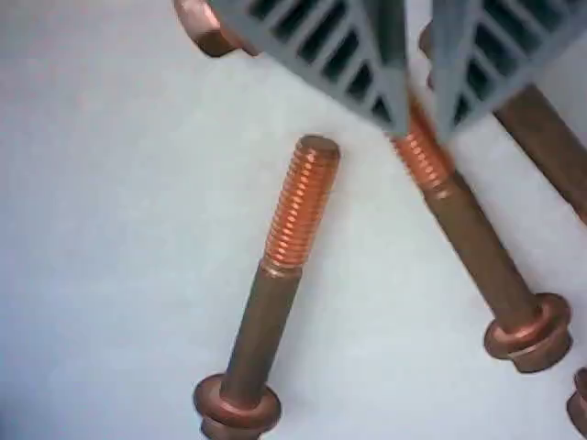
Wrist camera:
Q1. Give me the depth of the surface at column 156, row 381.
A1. roughly 159 mm

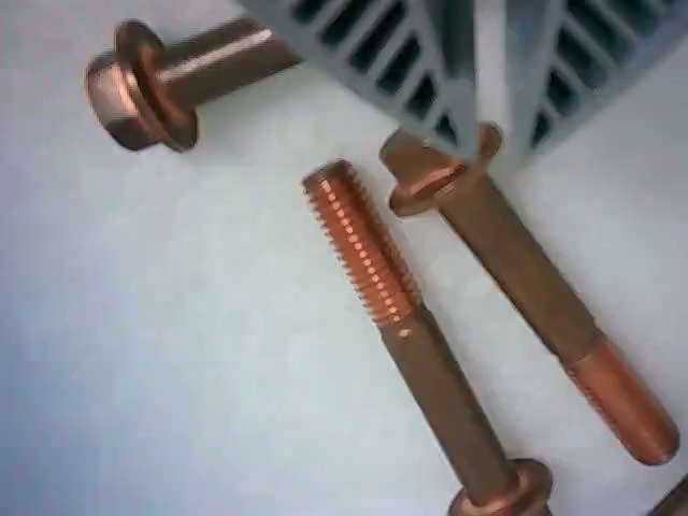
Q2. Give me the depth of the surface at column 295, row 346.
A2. roughly 164 mm

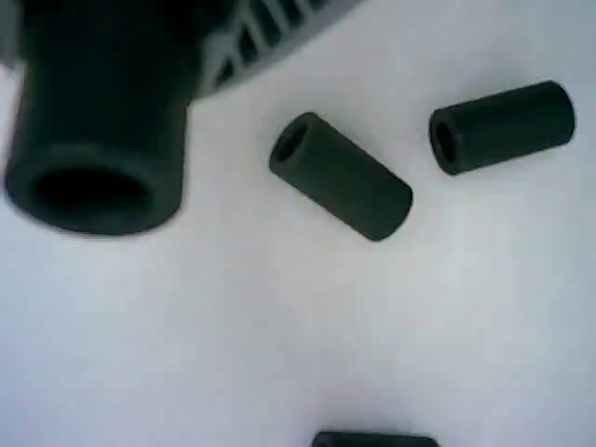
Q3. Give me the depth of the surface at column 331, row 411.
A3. roughly 216 mm

